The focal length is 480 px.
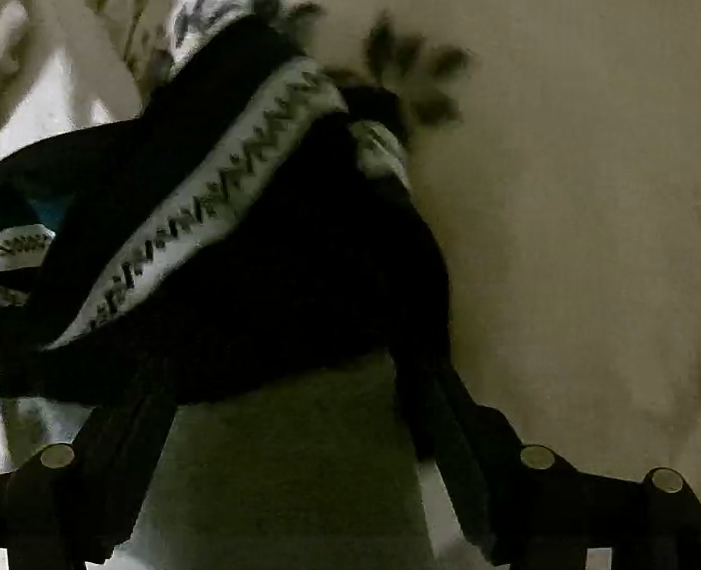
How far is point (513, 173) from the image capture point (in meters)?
0.133

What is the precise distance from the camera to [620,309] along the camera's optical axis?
123 millimetres

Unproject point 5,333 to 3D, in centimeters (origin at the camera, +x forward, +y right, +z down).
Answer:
(13.9, -12.5, 2.2)

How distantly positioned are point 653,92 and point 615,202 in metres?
0.036

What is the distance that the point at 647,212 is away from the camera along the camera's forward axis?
4.59 inches

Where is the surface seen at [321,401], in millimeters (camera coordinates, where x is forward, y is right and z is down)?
(127, -7, 32)

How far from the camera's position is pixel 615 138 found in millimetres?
118

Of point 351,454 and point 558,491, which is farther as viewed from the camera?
point 351,454

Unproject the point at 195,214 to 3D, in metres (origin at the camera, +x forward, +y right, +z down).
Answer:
(0.122, -0.042, -0.019)

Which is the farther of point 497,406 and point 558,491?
point 497,406

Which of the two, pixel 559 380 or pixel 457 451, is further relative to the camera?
pixel 559 380

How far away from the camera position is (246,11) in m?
0.169

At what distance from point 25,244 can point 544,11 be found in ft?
0.687

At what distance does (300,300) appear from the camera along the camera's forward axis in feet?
0.411

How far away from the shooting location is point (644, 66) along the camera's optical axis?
11.1cm

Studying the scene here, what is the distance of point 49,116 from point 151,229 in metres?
0.086

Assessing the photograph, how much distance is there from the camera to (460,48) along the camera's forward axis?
0.444 feet

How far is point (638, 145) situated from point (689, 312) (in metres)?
0.050

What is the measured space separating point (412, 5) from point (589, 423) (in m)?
0.147

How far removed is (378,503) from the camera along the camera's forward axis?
4.49 inches

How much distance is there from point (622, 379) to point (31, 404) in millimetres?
208
